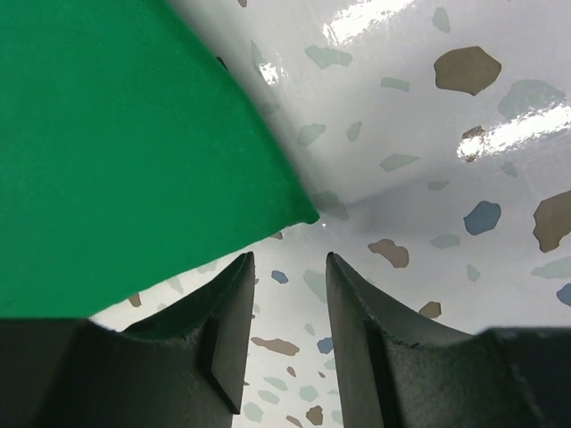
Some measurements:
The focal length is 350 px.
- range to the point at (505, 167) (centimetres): 13.1
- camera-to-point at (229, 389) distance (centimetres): 9.3
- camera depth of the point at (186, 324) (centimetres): 7.5
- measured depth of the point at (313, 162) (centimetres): 15.6
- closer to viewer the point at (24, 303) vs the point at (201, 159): point at (201, 159)
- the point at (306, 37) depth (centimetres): 13.5
